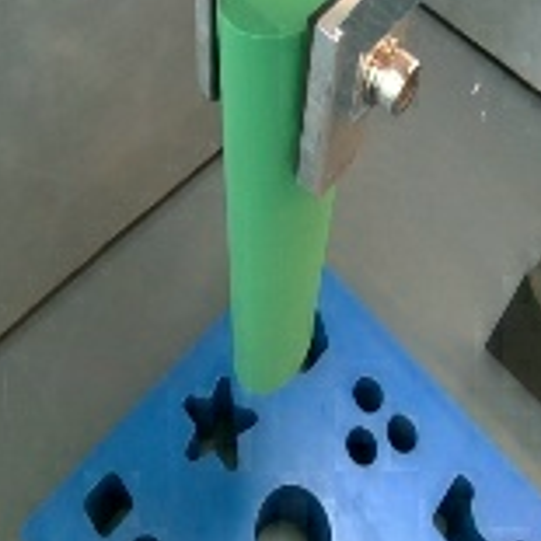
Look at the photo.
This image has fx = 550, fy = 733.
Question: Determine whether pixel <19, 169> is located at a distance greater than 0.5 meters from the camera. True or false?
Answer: False

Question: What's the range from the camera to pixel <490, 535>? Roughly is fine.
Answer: Around 0.32 meters

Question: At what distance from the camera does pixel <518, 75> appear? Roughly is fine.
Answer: Around 0.57 meters

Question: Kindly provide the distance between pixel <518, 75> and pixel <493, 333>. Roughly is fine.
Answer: Around 0.26 meters

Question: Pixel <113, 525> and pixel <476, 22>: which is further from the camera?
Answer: Pixel <476, 22>

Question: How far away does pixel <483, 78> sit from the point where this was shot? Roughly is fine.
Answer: Around 0.57 meters

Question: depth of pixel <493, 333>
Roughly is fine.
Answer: Around 0.42 meters

